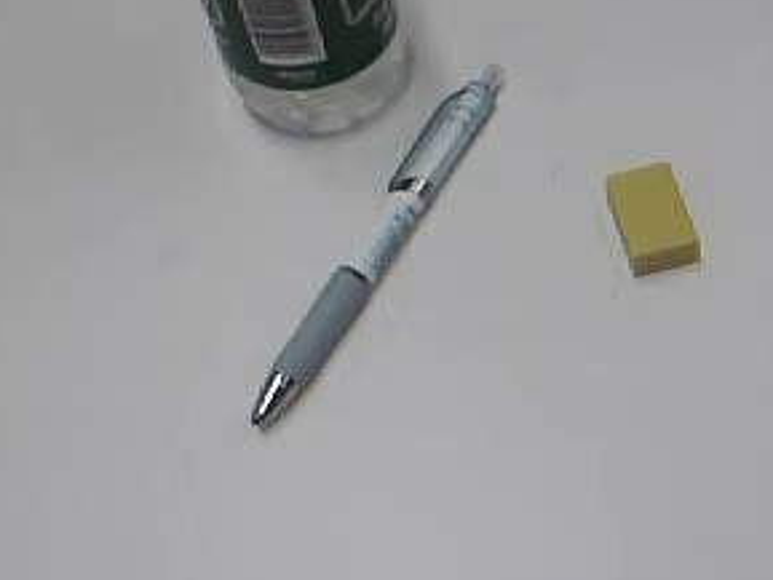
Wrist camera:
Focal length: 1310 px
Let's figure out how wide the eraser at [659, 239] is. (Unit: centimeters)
2.0

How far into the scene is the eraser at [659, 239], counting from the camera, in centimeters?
39.7

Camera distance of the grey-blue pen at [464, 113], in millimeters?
430

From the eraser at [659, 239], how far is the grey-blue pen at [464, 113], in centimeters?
8.3

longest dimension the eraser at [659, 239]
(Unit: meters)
0.034

